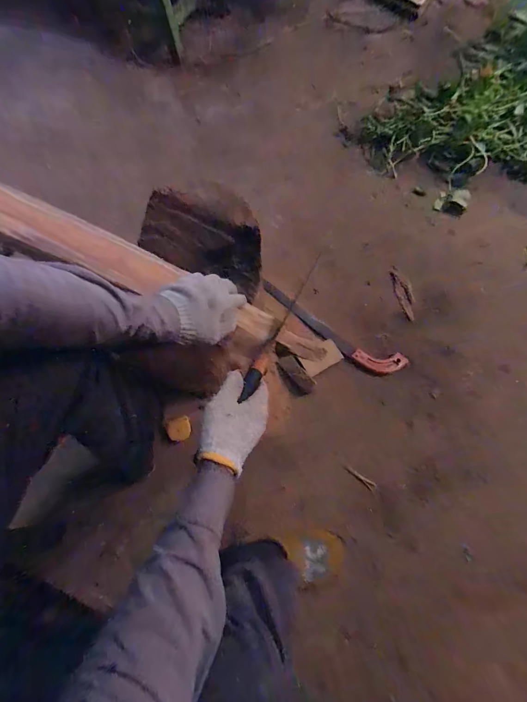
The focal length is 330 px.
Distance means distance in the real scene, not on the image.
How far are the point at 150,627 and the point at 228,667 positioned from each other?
28.6 cm

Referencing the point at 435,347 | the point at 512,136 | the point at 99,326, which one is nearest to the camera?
the point at 99,326

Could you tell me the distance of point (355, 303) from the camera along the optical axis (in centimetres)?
100.4

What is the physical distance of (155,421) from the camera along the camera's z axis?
1.401 ft

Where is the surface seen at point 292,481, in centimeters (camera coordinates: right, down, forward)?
(7.3, 33.1, 84.5)

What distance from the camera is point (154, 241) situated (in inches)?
26.71

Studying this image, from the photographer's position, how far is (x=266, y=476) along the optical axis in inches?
33.77

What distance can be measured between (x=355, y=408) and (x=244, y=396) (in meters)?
0.529

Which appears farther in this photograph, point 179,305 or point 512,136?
point 512,136

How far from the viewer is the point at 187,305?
0.513m

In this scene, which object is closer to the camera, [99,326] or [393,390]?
[99,326]

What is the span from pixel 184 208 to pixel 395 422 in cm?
71.6

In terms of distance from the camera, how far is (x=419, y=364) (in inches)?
37.29

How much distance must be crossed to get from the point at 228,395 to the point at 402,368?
0.645 m

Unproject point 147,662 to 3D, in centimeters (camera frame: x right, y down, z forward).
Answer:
(-9.3, 24.9, 26.6)

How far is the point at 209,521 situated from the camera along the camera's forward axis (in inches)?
13.93

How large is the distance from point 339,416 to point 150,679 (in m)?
0.705

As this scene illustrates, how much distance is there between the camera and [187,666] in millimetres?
272

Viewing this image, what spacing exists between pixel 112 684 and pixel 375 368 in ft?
2.693

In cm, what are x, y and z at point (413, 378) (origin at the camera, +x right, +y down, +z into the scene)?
(41.4, 7.5, 92.2)

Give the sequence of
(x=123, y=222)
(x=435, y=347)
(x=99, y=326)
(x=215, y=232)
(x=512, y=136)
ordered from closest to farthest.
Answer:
(x=99, y=326), (x=215, y=232), (x=123, y=222), (x=435, y=347), (x=512, y=136)

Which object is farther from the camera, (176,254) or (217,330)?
(176,254)

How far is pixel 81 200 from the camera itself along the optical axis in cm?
68.6
